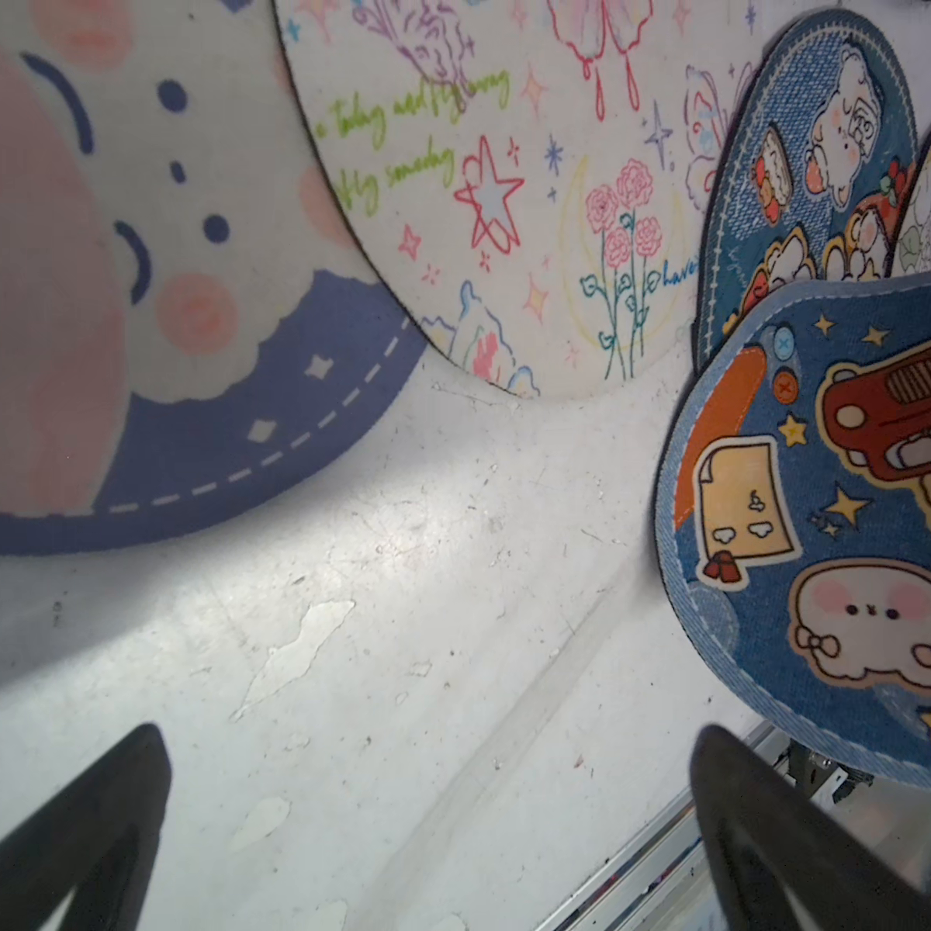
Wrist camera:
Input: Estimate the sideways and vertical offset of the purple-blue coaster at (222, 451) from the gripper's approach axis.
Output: left 49 mm / up 36 mm
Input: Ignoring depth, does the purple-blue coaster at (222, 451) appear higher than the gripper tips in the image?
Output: yes
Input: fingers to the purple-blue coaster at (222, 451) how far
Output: 75 mm
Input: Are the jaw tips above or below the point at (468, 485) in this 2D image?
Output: below
